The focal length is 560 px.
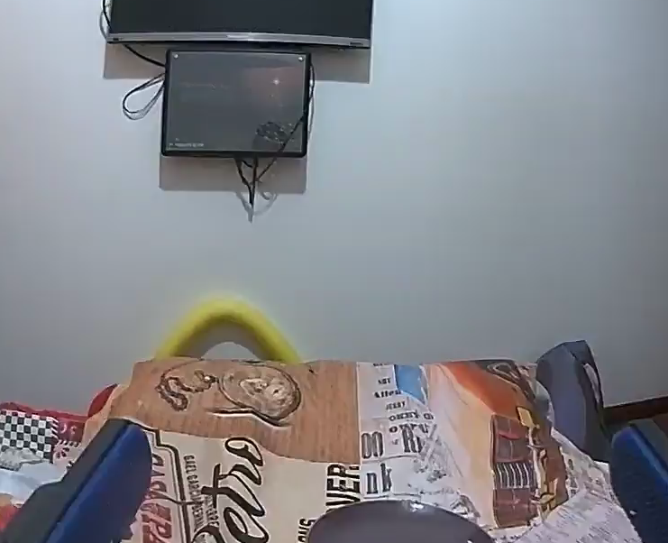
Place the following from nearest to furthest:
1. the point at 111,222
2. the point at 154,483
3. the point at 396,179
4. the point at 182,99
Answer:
the point at 154,483, the point at 182,99, the point at 111,222, the point at 396,179

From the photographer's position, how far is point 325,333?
1645 mm

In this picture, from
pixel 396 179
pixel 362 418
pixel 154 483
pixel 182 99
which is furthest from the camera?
pixel 396 179

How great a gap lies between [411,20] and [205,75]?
61.6 cm

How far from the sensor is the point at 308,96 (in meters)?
1.426

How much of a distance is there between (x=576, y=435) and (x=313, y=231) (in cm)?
100.2

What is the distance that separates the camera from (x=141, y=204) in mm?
1480

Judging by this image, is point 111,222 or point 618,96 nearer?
point 111,222

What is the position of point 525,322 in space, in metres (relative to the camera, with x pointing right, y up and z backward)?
(0.629, -0.170, -1.755)

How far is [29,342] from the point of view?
1.490 metres

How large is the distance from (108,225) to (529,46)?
137.7 centimetres

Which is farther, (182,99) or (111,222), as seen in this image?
(111,222)

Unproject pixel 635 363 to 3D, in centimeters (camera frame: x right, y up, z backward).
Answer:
(114.8, -35.8, -188.7)

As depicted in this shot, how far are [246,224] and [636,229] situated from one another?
52.66 inches

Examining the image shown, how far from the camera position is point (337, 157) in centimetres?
154.6

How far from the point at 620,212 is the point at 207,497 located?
168.4cm

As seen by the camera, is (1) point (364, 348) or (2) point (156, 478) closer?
(2) point (156, 478)

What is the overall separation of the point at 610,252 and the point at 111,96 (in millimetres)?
1680

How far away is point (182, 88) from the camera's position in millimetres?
1363

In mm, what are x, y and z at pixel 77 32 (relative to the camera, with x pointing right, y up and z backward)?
(-739, 666, -1351)

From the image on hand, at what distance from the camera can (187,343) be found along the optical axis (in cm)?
153.9

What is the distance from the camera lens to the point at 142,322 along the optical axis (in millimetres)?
1543

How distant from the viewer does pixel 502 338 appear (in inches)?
68.91
